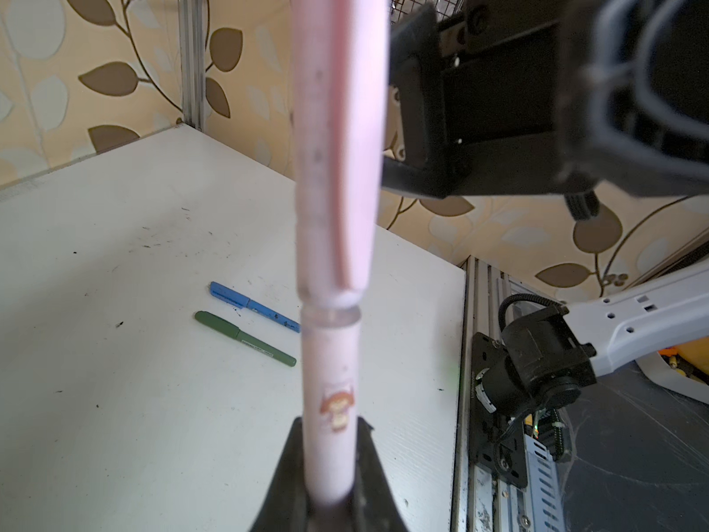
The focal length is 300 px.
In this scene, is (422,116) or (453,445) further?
(453,445)

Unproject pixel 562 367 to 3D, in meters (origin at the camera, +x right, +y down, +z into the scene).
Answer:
(0.215, 0.099, 0.330)

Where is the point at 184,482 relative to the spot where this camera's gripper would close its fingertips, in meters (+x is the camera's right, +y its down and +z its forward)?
(-0.147, 0.134, 0.165)

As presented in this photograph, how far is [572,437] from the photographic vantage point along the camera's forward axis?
44.4 cm

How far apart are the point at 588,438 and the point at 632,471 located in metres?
0.060

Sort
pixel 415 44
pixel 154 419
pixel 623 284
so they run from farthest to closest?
1. pixel 623 284
2. pixel 154 419
3. pixel 415 44

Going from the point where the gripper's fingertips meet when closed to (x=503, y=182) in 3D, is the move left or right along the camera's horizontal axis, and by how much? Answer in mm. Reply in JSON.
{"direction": "right", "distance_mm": 67}

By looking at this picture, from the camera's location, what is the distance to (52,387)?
265mm

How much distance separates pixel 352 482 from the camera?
66 mm

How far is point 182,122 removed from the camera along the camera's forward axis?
68.7 centimetres

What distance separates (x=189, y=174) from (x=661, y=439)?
89.6 centimetres

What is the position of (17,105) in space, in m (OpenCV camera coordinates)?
(-0.487, -0.217, 0.386)

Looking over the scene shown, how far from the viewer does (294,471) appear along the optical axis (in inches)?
2.70

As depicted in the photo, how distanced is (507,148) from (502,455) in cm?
38.4

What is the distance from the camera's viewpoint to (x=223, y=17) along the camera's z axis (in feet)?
1.894

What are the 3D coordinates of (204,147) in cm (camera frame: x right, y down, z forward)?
(-32.9, -24.2, 61.9)

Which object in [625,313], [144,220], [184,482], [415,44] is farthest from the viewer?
[144,220]

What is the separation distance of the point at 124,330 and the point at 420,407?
0.373 metres

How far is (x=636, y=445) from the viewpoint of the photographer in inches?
18.81

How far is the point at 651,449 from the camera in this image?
483 millimetres

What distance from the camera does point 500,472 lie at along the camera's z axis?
365mm

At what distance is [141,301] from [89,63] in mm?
403

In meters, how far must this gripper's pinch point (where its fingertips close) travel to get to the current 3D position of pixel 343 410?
0.044

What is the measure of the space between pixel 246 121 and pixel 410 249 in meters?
0.477

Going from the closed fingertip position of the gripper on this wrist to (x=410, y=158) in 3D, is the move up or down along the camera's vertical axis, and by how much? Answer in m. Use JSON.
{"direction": "up", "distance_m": 0.093}

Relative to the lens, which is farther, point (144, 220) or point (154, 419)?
point (144, 220)

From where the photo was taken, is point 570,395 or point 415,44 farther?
point 570,395
